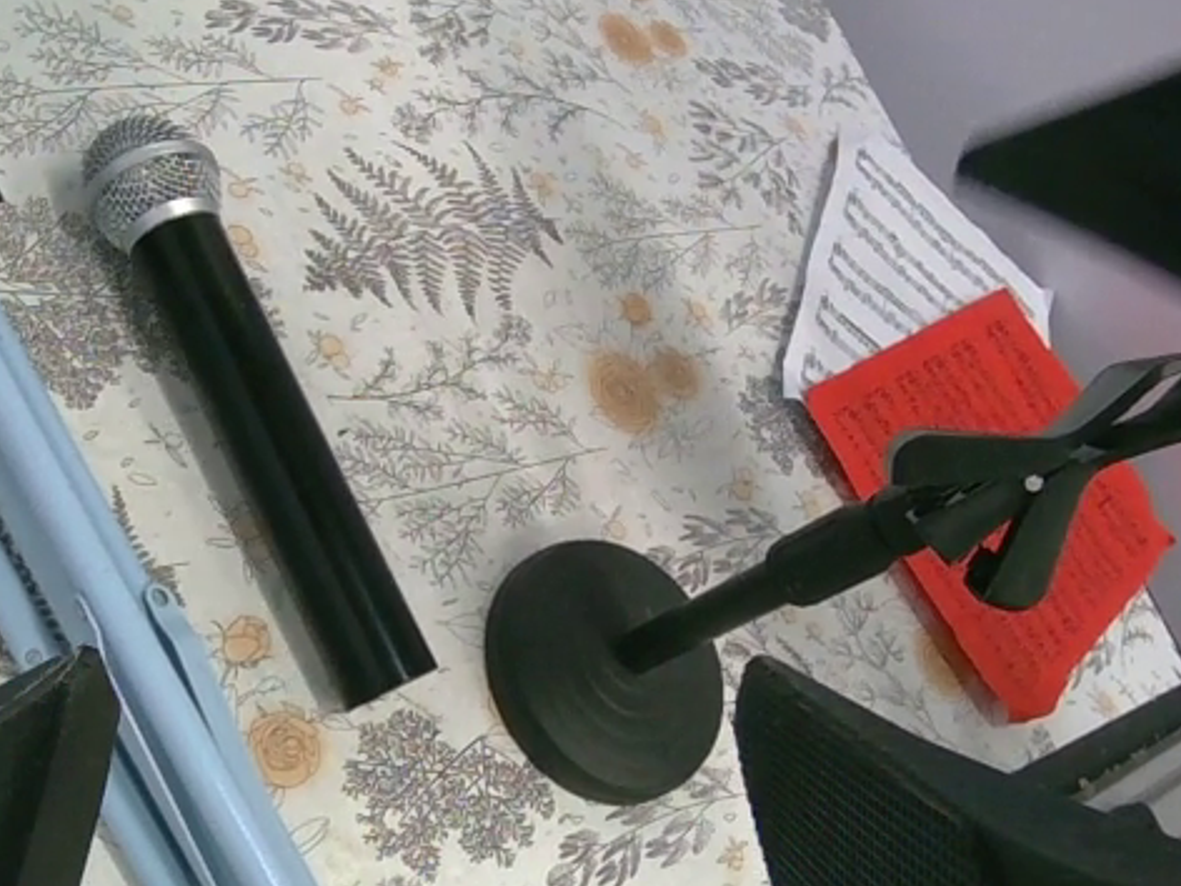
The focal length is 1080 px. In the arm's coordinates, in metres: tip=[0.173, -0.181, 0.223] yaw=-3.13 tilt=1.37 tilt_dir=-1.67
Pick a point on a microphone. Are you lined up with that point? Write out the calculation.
Microphone: at (151, 176)
Going straight down, the gripper lands at: (82, 883)
Offset right in the image ≈ -0.021 m, after correcting for the viewing angle (in raw pixels, the point is right of the landing spot)
Offset up in the image ≈ 0.231 m
Image right, in the arm's axes = (cos(yaw), sin(yaw)) = (cos(-3.13), sin(-3.13)) = (-1.000, -0.012)
Image up, in the arm's axes = (-sin(yaw), cos(yaw)) = (0.012, -1.000)
Move = offset right × image right + offset up × image up = -0.021 × (-1.000, -0.012) + 0.231 × (0.012, -1.000) = (0.024, -0.231) m
Target = tip + move = (0.173, -0.181) + (0.024, -0.231) = (0.197, -0.412) m
Length of the move = √(0.024² + (-0.231)²) = 0.232 m
Lined up (within 0.02 m)? 0.232 ≥ 0.02, so no
